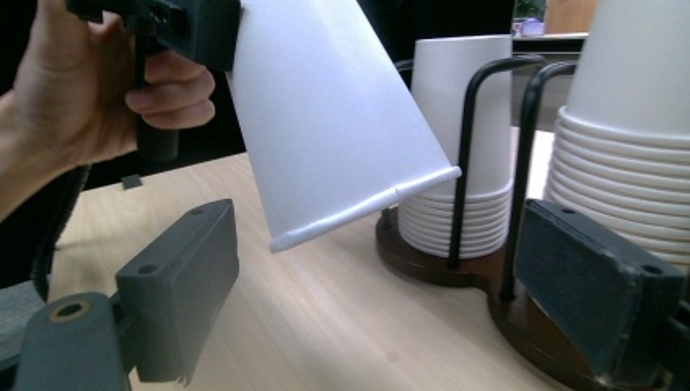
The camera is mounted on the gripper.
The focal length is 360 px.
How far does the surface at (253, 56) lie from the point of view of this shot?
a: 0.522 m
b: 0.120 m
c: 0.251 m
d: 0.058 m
b
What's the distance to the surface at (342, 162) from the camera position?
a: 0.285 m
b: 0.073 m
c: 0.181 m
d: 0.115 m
d
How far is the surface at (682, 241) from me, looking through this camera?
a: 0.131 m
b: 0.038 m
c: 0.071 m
a
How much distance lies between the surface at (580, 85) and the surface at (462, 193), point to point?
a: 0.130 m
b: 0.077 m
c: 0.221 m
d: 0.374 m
b
